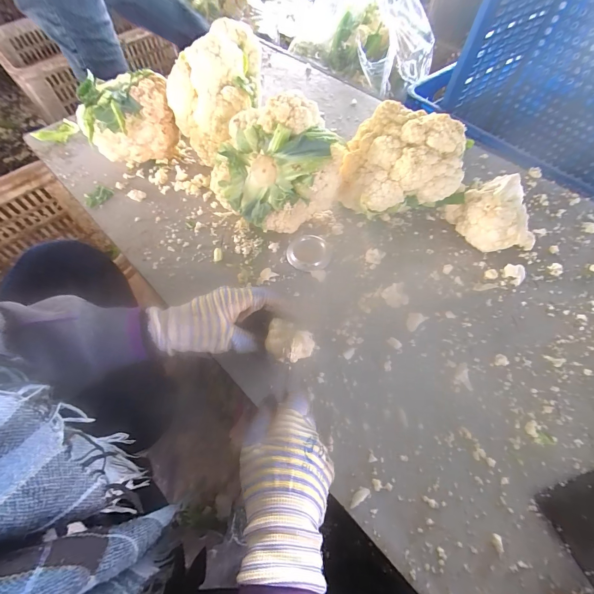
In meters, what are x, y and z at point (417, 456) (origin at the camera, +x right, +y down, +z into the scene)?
(0.121, 0.161, 0.306)

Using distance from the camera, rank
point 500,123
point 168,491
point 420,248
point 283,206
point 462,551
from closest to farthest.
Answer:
point 462,551, point 283,206, point 420,248, point 168,491, point 500,123

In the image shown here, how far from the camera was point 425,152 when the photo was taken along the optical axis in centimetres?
35.3

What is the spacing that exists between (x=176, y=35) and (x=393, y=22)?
23.69 inches

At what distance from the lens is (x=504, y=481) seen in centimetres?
29.5

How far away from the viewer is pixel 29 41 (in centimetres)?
101.1

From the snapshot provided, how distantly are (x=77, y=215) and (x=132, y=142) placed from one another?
13.33 inches

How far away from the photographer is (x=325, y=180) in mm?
379

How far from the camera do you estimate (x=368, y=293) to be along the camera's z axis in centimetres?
40.4

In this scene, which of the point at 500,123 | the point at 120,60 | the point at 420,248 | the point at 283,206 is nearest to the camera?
the point at 283,206

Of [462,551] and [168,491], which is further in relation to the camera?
[168,491]

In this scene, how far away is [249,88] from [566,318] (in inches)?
20.32

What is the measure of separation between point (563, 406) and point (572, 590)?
0.520 feet

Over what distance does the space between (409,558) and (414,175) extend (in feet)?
1.265

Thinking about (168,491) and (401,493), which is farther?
(168,491)

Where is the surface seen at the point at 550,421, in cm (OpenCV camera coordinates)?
(26.9, 13.2, 32.3)

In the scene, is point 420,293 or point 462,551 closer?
point 462,551

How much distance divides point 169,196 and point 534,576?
628mm

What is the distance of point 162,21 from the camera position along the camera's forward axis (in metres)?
0.789

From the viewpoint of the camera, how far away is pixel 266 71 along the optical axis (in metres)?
0.709

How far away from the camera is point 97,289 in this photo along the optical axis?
0.388 meters

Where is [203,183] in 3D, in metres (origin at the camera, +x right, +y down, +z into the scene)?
(-0.154, -0.189, 0.505)

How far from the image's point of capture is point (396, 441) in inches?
12.35
